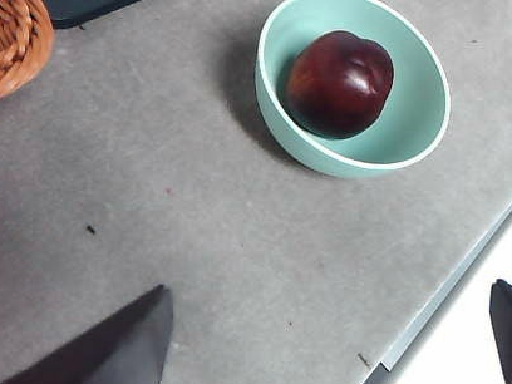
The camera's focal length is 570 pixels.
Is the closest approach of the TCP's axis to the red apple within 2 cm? yes
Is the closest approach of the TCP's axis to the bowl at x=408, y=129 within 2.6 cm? no
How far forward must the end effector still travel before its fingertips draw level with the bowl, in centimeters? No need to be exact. Roughly 23 cm.
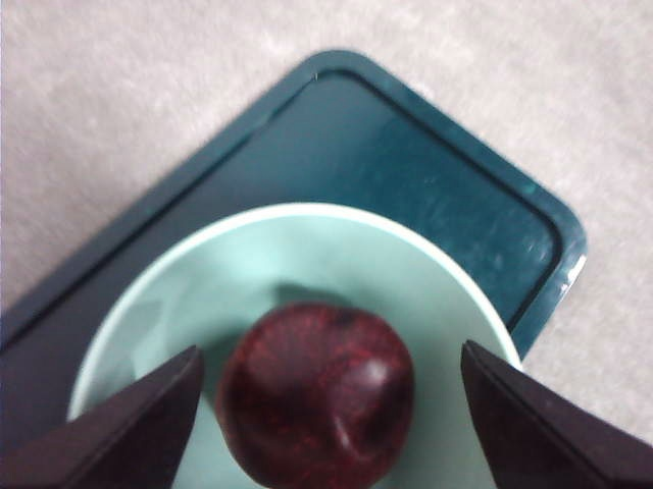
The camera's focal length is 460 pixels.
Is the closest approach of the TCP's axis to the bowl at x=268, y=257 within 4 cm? yes
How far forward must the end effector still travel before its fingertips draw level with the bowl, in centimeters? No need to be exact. Roughly 5 cm.
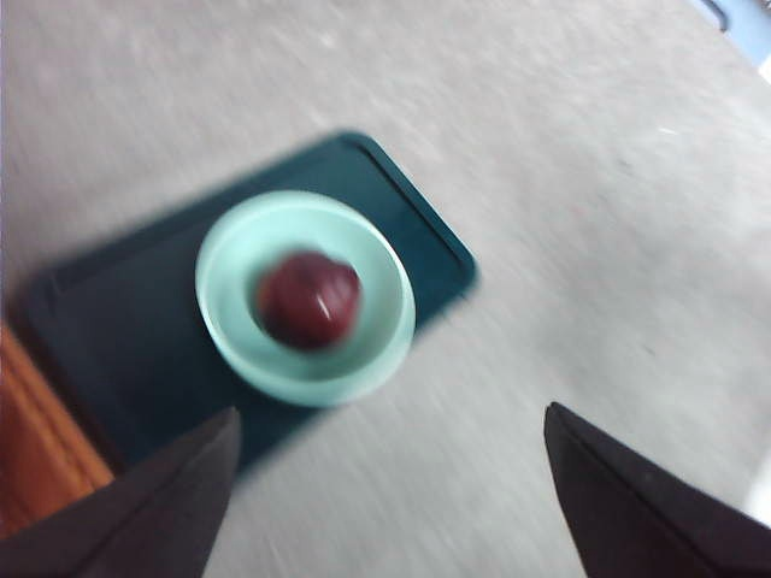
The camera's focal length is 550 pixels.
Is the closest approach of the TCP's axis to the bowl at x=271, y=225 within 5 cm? no
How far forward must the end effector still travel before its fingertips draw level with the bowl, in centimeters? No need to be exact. Roughly 23 cm.
